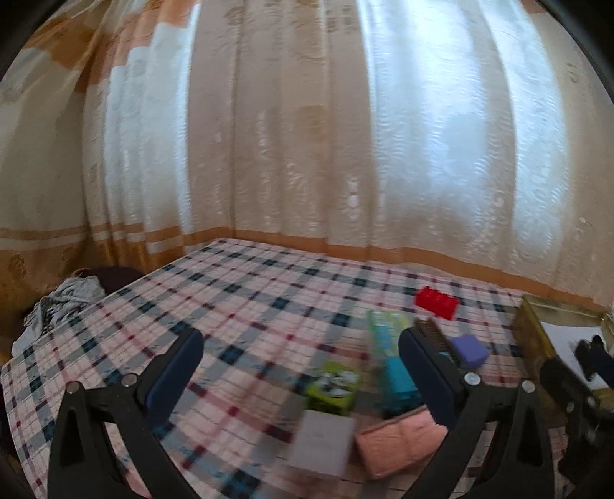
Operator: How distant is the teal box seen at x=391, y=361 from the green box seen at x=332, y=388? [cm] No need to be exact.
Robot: 6 centimetres
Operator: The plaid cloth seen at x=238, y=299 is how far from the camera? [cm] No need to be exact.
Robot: 31 centimetres
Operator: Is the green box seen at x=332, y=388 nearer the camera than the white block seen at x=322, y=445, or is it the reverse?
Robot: The white block
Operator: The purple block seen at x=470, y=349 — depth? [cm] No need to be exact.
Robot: 19 centimetres
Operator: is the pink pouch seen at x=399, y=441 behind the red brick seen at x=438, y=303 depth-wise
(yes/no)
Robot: No
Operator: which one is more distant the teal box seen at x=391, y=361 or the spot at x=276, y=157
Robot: The spot at x=276, y=157
